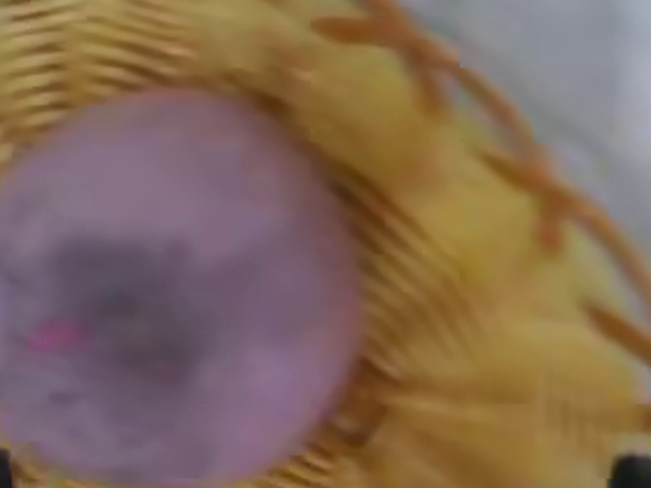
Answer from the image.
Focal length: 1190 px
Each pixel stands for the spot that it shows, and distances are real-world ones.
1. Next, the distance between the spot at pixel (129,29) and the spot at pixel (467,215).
Roughly 0.061 meters.
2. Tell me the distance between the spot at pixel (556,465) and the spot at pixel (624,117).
Roughly 0.059 meters.
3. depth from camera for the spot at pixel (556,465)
Roughly 0.190 meters.
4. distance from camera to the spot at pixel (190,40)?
Roughly 0.185 meters.
